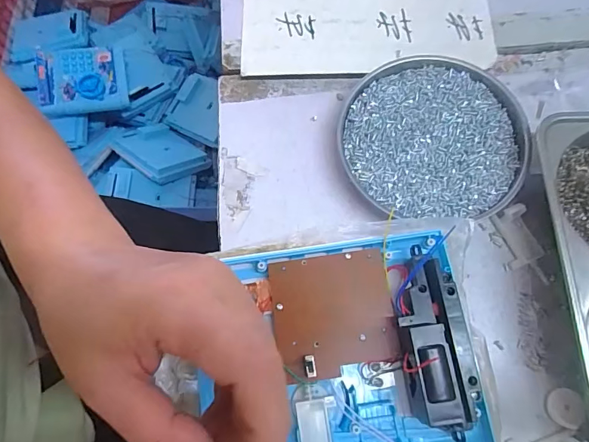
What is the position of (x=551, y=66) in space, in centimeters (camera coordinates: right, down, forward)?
(21.3, -12.9, 34.7)

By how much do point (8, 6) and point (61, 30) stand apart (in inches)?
6.90

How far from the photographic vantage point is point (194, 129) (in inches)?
33.86

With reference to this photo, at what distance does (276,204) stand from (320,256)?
2.82 inches

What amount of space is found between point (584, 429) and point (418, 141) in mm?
217

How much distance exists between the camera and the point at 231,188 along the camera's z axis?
32.3cm

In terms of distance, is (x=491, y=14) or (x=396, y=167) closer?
(x=396, y=167)

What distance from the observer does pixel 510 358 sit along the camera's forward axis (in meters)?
0.284

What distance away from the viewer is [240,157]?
12.99 inches

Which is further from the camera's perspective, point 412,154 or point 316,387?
point 412,154

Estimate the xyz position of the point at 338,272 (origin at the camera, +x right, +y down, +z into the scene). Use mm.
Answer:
(28, 33, 265)

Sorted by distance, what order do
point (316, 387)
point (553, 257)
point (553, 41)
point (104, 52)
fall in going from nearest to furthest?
point (316, 387) < point (553, 257) < point (553, 41) < point (104, 52)

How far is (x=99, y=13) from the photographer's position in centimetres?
122.9

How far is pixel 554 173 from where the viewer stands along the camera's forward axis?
0.286 metres

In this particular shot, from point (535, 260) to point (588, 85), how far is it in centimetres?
16.2

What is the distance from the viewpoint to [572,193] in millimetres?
283

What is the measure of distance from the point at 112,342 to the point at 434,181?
9.40 inches

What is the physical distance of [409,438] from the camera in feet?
0.789

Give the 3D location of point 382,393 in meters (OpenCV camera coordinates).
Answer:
(0.053, 0.104, 0.250)

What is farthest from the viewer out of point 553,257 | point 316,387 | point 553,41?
point 553,41

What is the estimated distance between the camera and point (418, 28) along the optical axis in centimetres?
35.5

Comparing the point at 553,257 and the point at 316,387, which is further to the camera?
the point at 553,257

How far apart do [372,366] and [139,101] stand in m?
0.782
